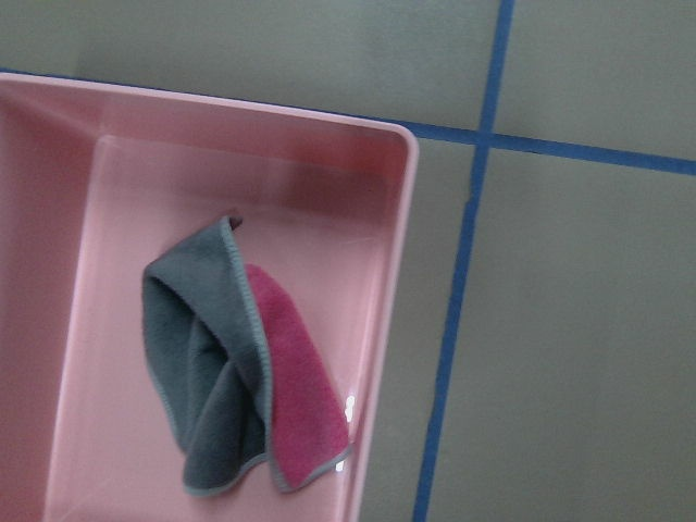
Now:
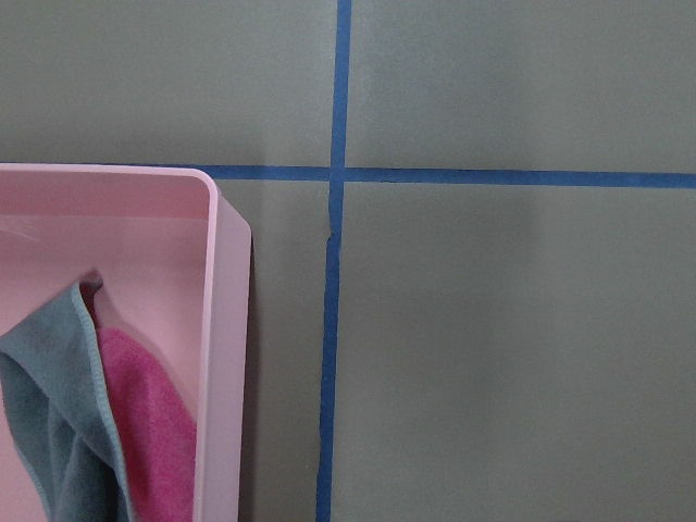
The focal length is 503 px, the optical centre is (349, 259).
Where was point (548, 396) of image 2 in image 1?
[657, 375]
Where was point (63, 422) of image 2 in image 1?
[209, 350]
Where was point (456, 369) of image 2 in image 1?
[574, 340]
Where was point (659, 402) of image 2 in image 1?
out of view
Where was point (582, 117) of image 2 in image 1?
out of view
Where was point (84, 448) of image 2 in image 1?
[234, 376]
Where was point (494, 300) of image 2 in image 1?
[620, 280]
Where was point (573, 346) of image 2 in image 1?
[688, 332]
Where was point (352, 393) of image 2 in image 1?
[472, 351]
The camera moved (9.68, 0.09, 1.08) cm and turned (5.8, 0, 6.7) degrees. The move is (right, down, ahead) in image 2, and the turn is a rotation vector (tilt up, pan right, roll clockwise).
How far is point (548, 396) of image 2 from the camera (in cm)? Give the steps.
Match in image 1: (657, 375)
Lens distortion: small
With the camera's turn undone = (657, 375) rotated by (-5.8, 0, -6.7) degrees = (680, 392)
Shift in x = 680 − 548 = 132 px
Pixels from centre = 680 − 349 = 331 px
Depth = (focal length × move right − pixels from centre × move ahead) ÷ shift = (503 × 9.68 − 331 × 1.08) ÷ 132 = (4869.04 − 357.48) ÷ 132 = 4511.56 ÷ 132 = 34.2 cm
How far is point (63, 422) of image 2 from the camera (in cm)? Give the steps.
Match in image 1: (209, 350)
Lens distortion: small
With the camera's turn undone = (209, 350) rotated by (-5.8, 0, -6.7) degrees = (220, 420)
Shift in x = 220 − 63 = 157 px
Pixels from centre = 220 − 349 = -129 px
Depth = (focal length × move right − pixels from centre × move ahead) ÷ shift = (503 × 9.68 − (-129) × 1.08) ÷ 157 = (4869.04 − (-139.32)) ÷ 157 = 5008.36 ÷ 157 = 31.9 cm
